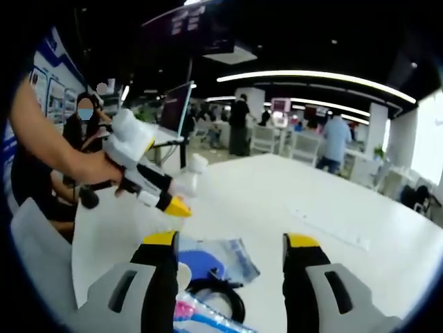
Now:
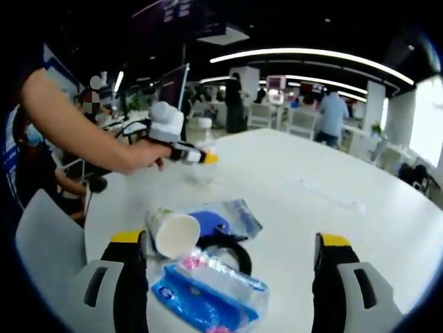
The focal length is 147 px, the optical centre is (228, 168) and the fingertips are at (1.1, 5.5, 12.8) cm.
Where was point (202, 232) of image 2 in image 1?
[193, 276]
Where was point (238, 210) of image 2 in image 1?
[235, 252]
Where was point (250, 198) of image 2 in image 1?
[248, 236]
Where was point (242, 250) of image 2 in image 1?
[237, 297]
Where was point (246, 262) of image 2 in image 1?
[239, 311]
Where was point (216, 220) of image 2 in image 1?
[210, 262]
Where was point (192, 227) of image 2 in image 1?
[181, 273]
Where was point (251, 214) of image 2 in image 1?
[249, 258]
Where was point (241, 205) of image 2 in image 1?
[239, 245]
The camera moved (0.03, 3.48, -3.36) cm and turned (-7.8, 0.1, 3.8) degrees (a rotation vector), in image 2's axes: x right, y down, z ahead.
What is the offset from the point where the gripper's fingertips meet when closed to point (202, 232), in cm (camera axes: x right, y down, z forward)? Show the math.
Match in image 1: (193, 276)
Lens distortion: too large to triangulate
Depth ≈ 24.8 cm
Right of the camera ≈ -4.7 cm
Down from the camera ≈ 11.6 cm
From the fingertips = (right, down, depth) - fingertips = (-4.7, 11.6, 24.8) - (1.1, 5.5, 12.8) = (-5.8, 6.1, 12.0) cm
Would the fingertips close on that exact spot? no
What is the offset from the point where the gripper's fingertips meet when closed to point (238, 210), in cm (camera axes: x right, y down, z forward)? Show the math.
Match in image 1: (235, 252)
Lens distortion: too large to triangulate
Depth ≈ 29.8 cm
Right of the camera ≈ 2.1 cm
Down from the camera ≈ 8.7 cm
From the fingertips = (right, down, depth) - fingertips = (2.1, 8.7, 29.8) - (1.1, 5.5, 12.8) = (1.0, 3.2, 17.0) cm
Would the fingertips close on that exact spot? no
